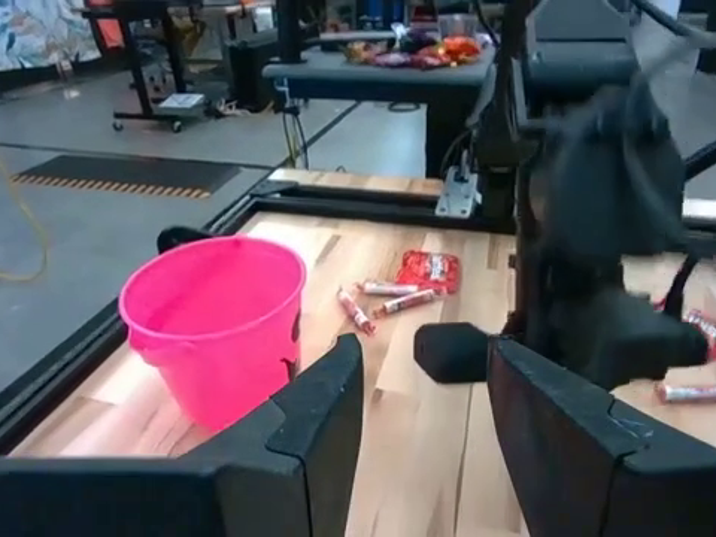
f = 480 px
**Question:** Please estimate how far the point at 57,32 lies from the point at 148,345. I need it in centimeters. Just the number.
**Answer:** 647.4

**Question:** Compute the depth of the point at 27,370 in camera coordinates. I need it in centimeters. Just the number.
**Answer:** 175.8

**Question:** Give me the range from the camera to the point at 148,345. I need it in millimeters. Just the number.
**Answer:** 348

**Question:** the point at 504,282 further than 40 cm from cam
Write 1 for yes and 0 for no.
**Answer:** 1

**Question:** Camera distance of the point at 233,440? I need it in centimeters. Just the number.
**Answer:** 6.3

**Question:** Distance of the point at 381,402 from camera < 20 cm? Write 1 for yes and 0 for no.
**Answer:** 0

